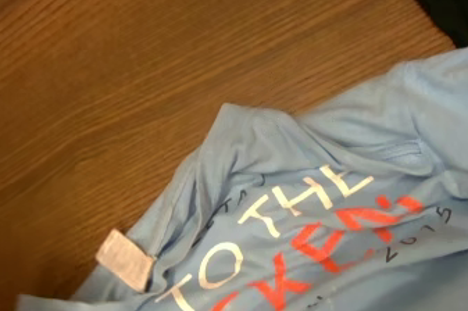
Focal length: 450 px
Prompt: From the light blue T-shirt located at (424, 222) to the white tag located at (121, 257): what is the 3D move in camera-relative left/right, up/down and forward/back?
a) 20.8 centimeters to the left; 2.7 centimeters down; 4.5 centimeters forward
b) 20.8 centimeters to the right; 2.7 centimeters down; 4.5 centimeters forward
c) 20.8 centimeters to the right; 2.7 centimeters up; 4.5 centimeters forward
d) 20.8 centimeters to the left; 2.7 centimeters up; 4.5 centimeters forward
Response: a) 20.8 centimeters to the left; 2.7 centimeters down; 4.5 centimeters forward

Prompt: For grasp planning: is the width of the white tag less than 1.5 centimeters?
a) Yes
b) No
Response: b) No

